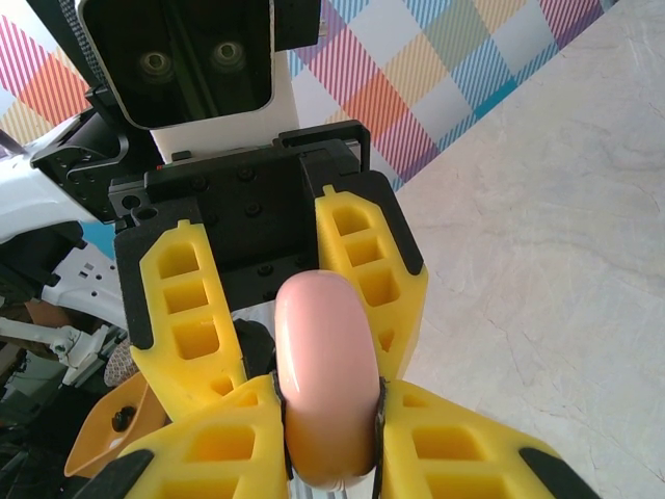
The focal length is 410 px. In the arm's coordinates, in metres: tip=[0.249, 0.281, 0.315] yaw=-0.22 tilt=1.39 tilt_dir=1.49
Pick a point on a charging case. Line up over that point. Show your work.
Charging case: at (324, 364)
Where the gripper would land: (334, 405)
Error right in the picture: about 0.012 m (measured in the arm's xy plane; from this camera angle, the point appears left of the landing spot)
Error up in the picture: about -0.004 m
Picture right, in the arm's axes = (cos(yaw), sin(yaw)) = (cos(-0.22), sin(-0.22)) = (0.976, -0.218)
Picture up, in the arm's axes = (-sin(yaw), cos(yaw)) = (0.218, 0.976)
Move = error right * picture right + error up * picture up = 0.012 * (0.976, -0.218) + (-0.004) * (0.218, 0.976) = (0.011, -0.007) m
Goal = tip + move = (0.249, 0.281) + (0.011, -0.007) = (0.260, 0.274) m
Distance to move = sqrt(0.011^2 + (-0.007)^2) = 0.013 m
Already lined up (within 0.02 m)? 0.013 < 0.02, so yes
